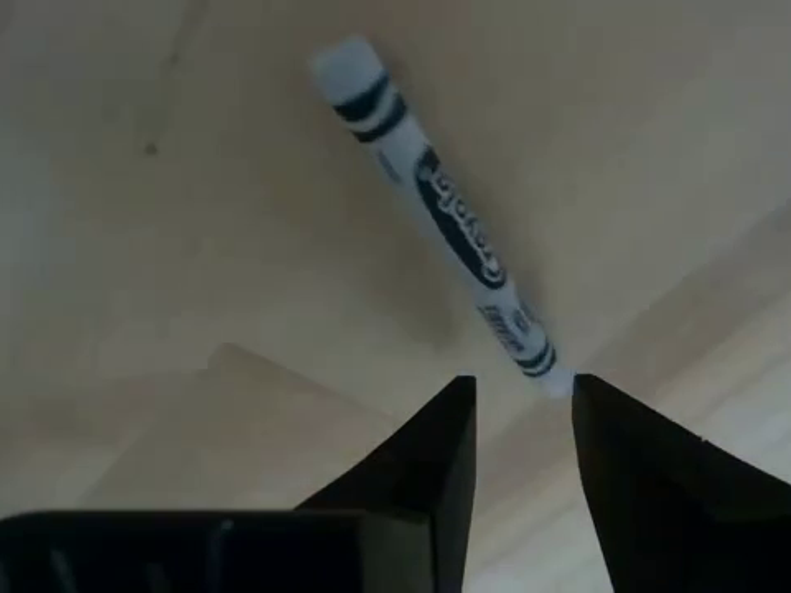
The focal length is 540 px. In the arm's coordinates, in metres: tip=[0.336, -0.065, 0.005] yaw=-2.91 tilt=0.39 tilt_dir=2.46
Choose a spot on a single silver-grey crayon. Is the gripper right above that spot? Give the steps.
Single silver-grey crayon: at (440, 211)
Going straight down, the gripper lands at: (519, 366)
Error right in the image ≈ -0.016 m
Error up in the image ≈ 0.040 m
Image right, in the arm's axes = (cos(yaw), sin(yaw)) = (cos(-2.91), sin(-2.91)) = (-0.973, -0.230)
Image up, in the arm's axes = (-sin(yaw), cos(yaw)) = (0.230, -0.973)
Move = error right × image right + error up × image up = -0.016 × (-0.973, -0.230) + 0.040 × (0.230, -0.973) = (0.025, -0.035) m
Target = tip + move = (0.336, -0.065) + (0.025, -0.035) = (0.361, -0.100) m
Distance to move = √(0.025² + (-0.035)²) = 0.043 m
Lined up (within 0.02 m)? 0.043 ≥ 0.02, so no
